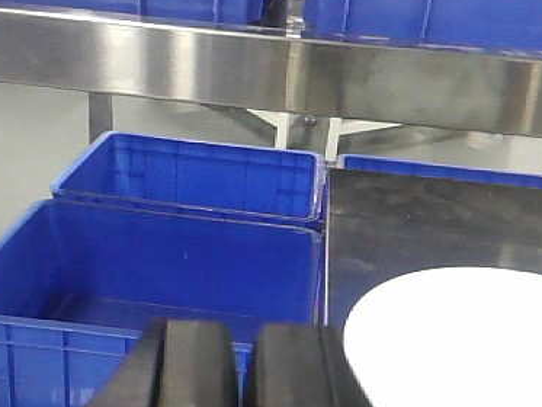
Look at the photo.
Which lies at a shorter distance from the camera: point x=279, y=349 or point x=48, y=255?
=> Point x=279, y=349
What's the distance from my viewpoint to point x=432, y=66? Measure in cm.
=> 56.1 cm
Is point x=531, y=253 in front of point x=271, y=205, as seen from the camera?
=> Yes
